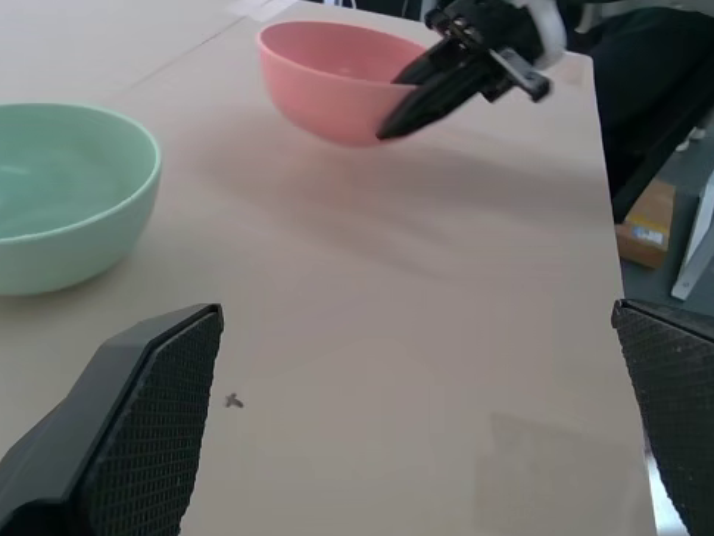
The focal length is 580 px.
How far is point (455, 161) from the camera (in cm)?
42.7
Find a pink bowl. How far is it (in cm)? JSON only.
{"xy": [331, 92], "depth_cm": 35.7}
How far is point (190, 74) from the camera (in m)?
0.496
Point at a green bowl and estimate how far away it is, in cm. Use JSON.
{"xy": [24, 198], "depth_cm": 32.7}
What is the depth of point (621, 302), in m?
0.102
